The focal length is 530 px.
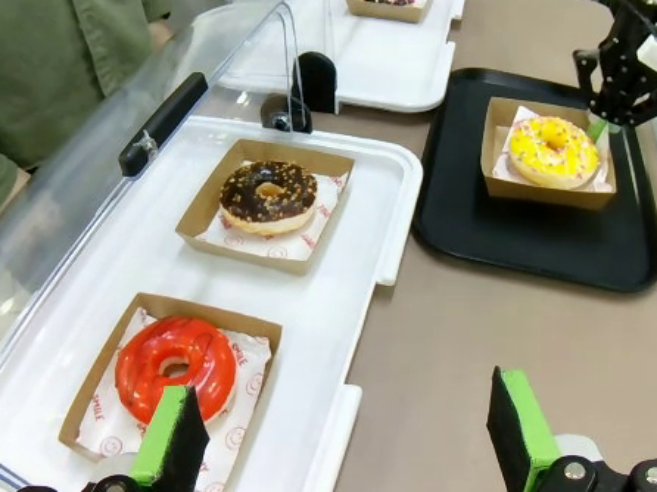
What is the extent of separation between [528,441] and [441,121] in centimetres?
55.5

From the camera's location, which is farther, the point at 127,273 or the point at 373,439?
the point at 127,273

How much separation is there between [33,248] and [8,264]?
0.062ft

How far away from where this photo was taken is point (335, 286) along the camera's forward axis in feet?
1.518

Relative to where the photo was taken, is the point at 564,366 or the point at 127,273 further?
the point at 127,273

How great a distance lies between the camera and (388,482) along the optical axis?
1.156ft

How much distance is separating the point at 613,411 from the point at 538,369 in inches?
2.94

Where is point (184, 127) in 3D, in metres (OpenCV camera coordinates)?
(-0.167, -0.138, 0.595)

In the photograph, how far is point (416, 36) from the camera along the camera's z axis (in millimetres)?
770

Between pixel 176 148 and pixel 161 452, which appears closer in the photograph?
pixel 161 452

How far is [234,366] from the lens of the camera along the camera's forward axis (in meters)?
0.386

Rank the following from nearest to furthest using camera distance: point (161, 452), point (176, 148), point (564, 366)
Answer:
point (161, 452) → point (564, 366) → point (176, 148)

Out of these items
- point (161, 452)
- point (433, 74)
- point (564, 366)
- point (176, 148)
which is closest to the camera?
point (161, 452)

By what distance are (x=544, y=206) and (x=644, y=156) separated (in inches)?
7.50

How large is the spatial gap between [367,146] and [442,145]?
0.097 metres

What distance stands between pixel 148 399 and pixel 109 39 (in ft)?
1.626

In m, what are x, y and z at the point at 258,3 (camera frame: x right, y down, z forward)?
(-0.059, -0.208, 0.423)

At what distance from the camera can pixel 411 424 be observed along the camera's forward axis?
38.1cm

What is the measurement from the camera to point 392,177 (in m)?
0.545

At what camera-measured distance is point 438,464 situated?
1.179 ft

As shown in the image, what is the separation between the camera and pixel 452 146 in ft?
1.942

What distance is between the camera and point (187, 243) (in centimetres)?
49.7

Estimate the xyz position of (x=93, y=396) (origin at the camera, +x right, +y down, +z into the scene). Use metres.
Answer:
(-0.183, 0.120, 0.381)
